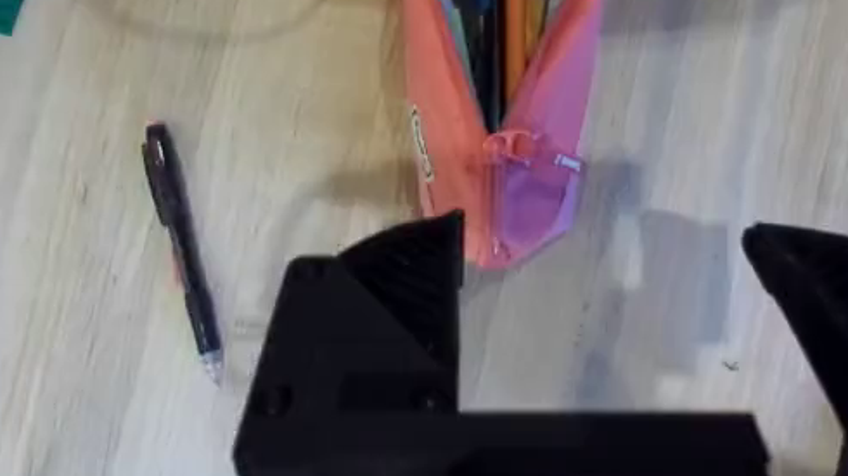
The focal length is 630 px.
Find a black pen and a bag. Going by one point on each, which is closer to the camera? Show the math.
Black pen: at (160, 153), depth ≈ 34.3 cm
Bag: at (506, 173), depth ≈ 25.8 cm
Comparison: 25.8 < 34.3
Closer to the camera: bag
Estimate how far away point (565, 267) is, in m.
0.344
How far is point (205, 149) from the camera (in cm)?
35.2
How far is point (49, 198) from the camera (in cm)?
35.1
